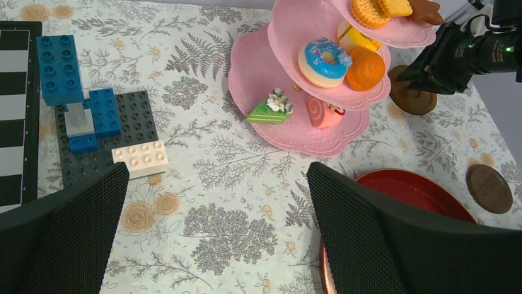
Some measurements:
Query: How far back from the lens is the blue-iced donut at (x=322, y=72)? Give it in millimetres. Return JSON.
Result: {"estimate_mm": 386}
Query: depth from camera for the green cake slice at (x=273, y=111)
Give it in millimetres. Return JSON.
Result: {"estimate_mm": 455}
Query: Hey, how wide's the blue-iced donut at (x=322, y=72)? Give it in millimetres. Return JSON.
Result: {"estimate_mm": 65}
